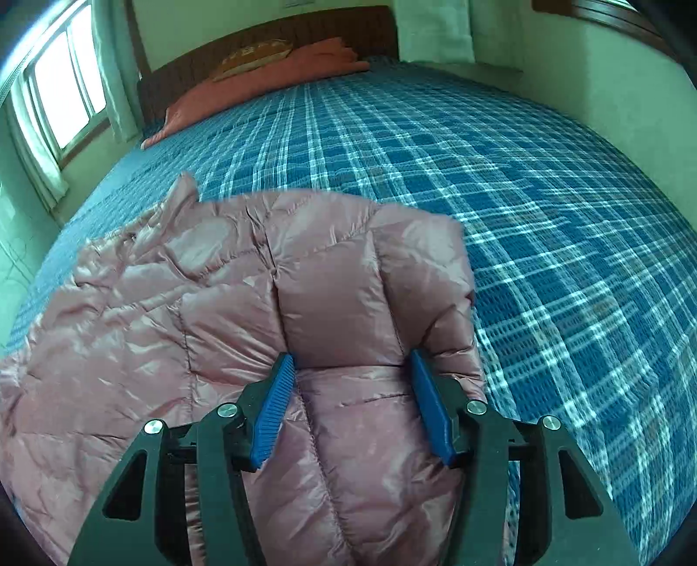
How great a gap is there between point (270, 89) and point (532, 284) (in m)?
1.03

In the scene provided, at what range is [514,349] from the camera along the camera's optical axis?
119 millimetres

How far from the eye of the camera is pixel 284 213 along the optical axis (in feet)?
0.59

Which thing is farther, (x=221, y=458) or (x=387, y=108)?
(x=387, y=108)

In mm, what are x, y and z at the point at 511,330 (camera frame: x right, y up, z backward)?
(85, -20, -126)

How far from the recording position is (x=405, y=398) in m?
0.11

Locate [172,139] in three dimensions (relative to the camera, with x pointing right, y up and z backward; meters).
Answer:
(-0.640, 0.546, -0.671)

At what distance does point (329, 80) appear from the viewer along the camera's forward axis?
717 millimetres

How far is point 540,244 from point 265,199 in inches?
8.49

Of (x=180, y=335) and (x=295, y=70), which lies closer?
(x=180, y=335)

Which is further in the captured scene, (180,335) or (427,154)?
(427,154)

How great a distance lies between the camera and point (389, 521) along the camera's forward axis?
0.238 feet

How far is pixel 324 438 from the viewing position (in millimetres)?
101

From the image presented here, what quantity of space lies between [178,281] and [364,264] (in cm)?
13.5

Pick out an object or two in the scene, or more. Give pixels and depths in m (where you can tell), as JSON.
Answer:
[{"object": "blue plaid bedspread", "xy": [500, 183], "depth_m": 0.210}, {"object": "orange-pink pillow", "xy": [261, 87], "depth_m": 0.728}, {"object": "wooden headboard", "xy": [279, 32]}]

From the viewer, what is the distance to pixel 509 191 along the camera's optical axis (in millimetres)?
201

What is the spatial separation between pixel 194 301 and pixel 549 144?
0.45m

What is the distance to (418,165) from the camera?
0.24 meters
